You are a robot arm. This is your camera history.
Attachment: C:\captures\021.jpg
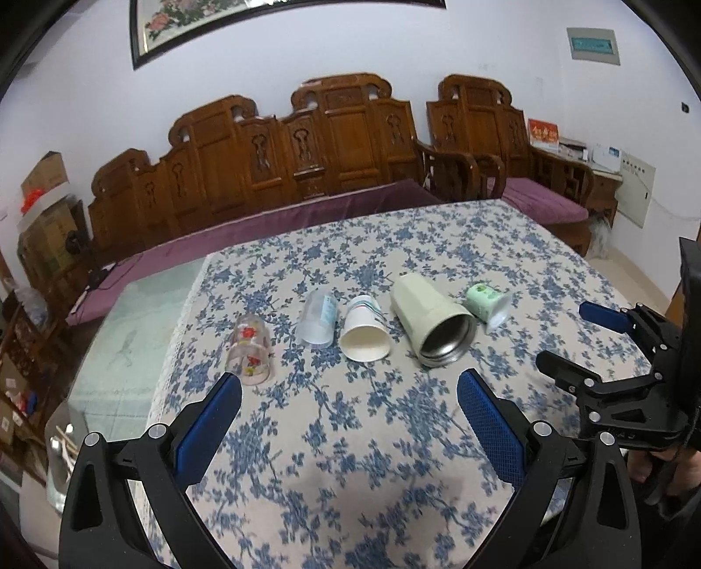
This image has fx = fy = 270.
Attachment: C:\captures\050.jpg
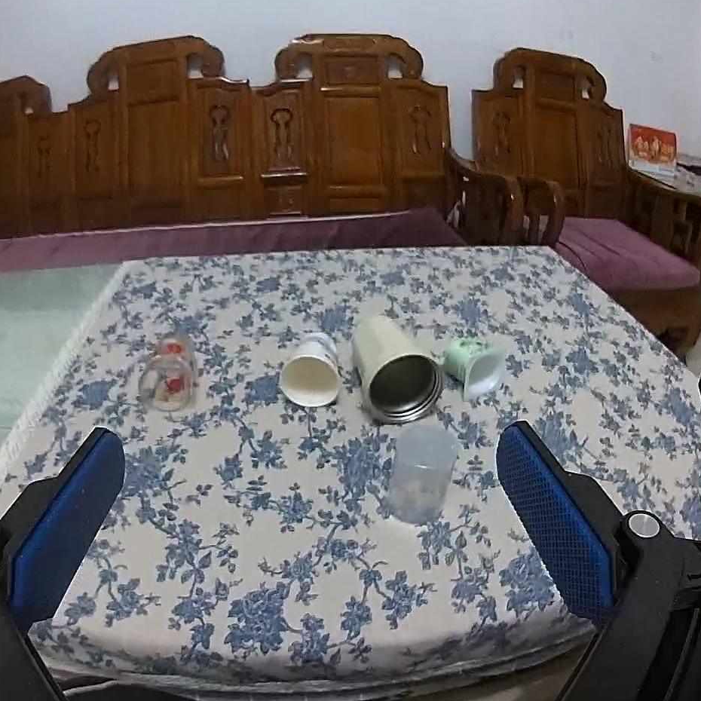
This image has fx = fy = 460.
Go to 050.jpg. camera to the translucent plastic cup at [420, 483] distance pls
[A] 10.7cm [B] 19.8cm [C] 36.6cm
C
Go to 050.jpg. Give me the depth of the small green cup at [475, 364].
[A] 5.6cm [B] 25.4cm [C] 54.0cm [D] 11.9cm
C
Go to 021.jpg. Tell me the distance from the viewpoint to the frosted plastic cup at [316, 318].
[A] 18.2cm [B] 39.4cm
B
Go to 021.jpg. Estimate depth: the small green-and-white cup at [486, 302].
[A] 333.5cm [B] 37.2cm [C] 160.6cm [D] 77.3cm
B
